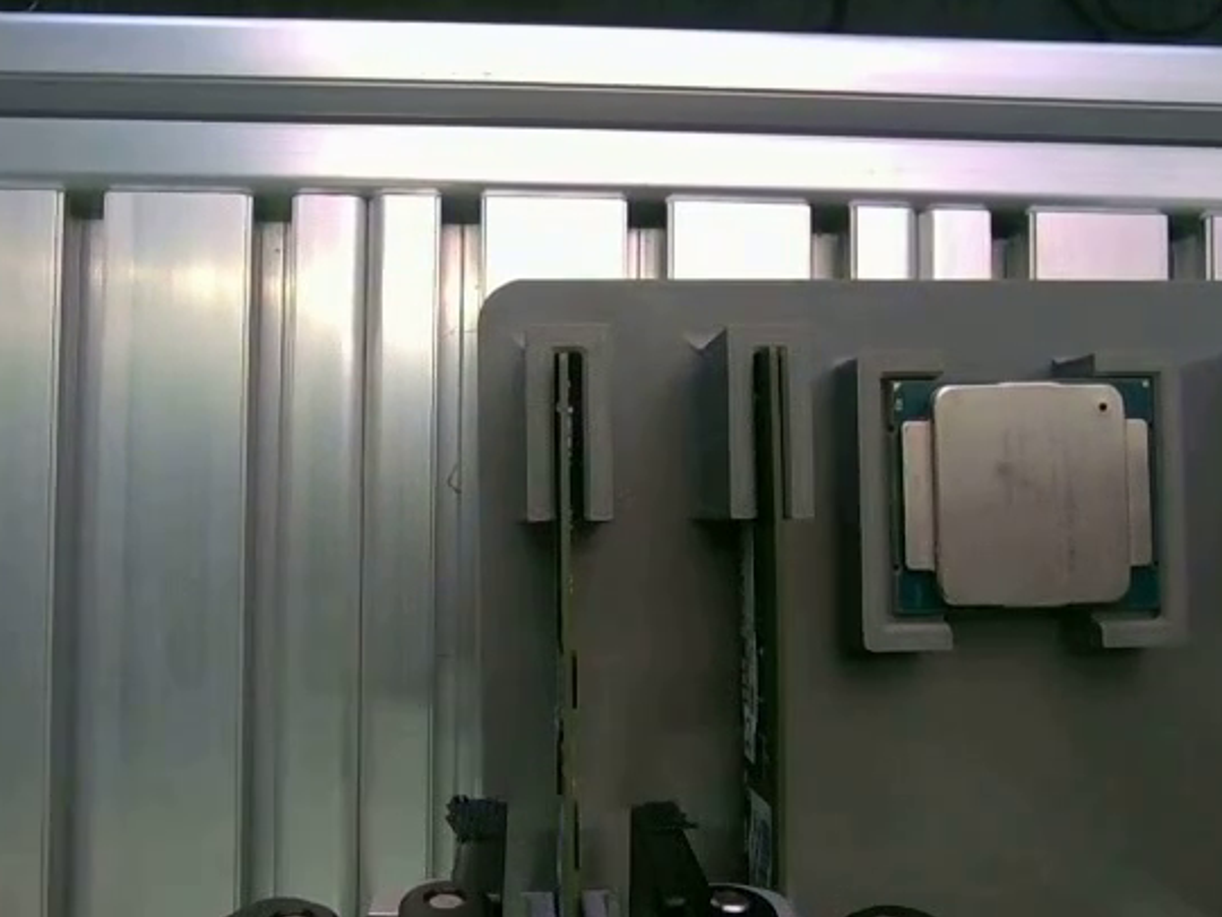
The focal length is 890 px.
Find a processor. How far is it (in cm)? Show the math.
Pixel: (1026, 492)
Endpoints: (900, 497), (1154, 492)
Size in pixels = sqrt((1154 - 900)**2 + (497 - 492)**2) = 254 px
Actual size ~ 5.0 cm
Distance = focal length * actual size / size in pixels = 890 * 5.0 / 254 = 17.5 cm
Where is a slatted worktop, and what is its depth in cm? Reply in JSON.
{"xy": [145, 578], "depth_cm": 18.5}
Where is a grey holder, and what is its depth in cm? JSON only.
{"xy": [664, 530], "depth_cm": 18.1}
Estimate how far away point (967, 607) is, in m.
0.175
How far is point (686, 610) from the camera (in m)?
0.180
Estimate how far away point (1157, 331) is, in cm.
18.6
